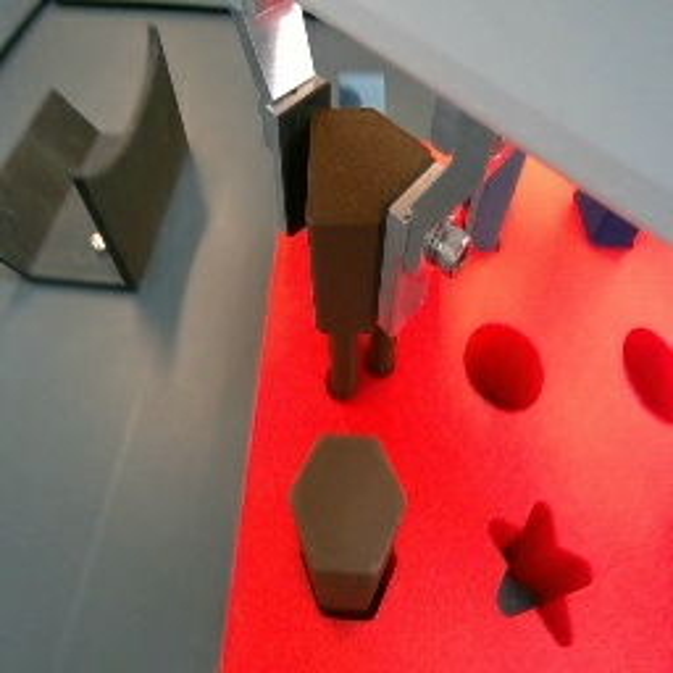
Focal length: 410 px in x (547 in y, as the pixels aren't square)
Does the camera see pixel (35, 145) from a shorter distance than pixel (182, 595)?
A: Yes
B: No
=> B
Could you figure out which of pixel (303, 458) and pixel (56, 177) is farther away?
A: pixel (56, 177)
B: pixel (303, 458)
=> A
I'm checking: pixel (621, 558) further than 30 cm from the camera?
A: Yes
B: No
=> B
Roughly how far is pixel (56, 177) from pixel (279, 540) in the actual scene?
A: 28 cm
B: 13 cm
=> A
